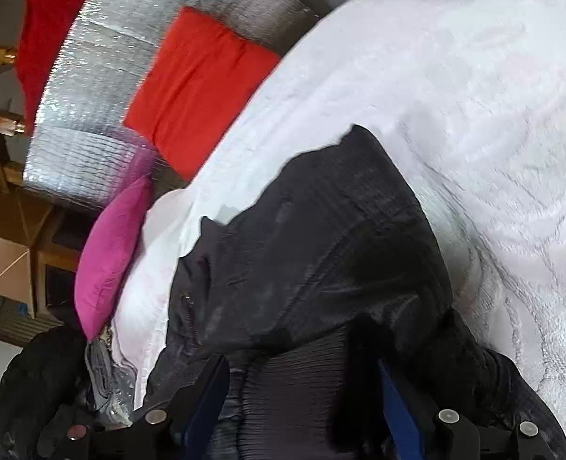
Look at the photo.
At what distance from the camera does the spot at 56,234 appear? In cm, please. Looks like 83 cm.
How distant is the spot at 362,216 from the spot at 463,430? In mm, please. That's roughly 104 mm.
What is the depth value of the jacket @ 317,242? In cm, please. It's about 15 cm away.
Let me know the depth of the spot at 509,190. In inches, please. I'd say 5 in.
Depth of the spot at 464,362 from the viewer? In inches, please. Its depth is about 3 in.
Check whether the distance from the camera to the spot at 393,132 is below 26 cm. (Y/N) Y
